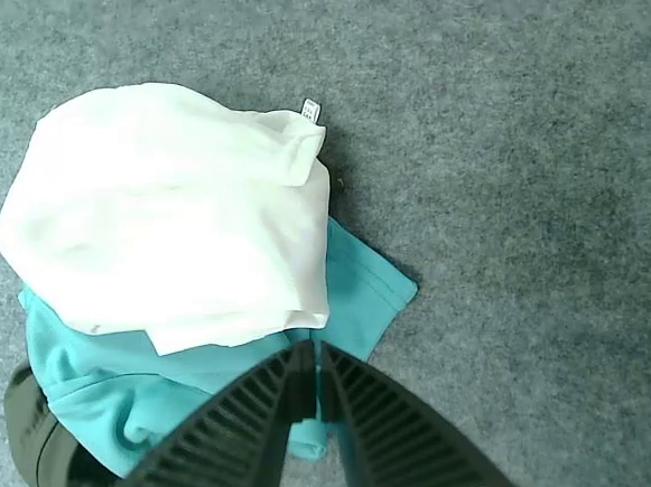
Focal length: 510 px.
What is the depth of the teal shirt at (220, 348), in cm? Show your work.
True span ≈ 17.7 cm
Opposite edges: (42, 388), (402, 308)
Span in the image = √((402 - 42)² + (388 - 308)²) = 369 px
Depth = focal length · true span / span in the image = 510 · 17.7 / 369 = 24.5 cm
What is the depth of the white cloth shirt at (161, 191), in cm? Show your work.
True span ≈ 12.1 cm
Opposite edges: (160, 353), (163, 84)
Span in the image = √((163 - 160)² + (353 - 84)²) = 269 px
Depth = focal length · true span / span in the image = 510 · 12.1 / 269 = 22.9 cm
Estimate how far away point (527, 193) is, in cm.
26.8
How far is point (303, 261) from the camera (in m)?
0.218
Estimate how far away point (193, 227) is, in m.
0.216
